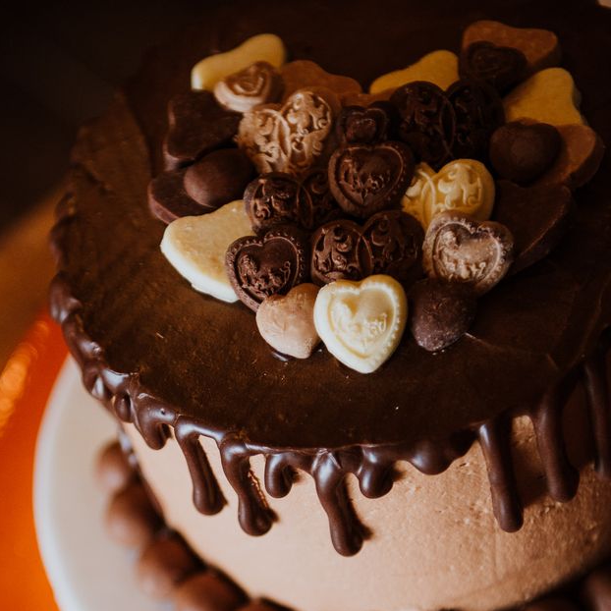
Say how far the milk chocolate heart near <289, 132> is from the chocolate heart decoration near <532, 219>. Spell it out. eight centimetres
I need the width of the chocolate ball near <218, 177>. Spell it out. two centimetres
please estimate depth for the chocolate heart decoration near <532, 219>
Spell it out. forty-three centimetres
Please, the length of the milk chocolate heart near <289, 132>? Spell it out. three centimetres
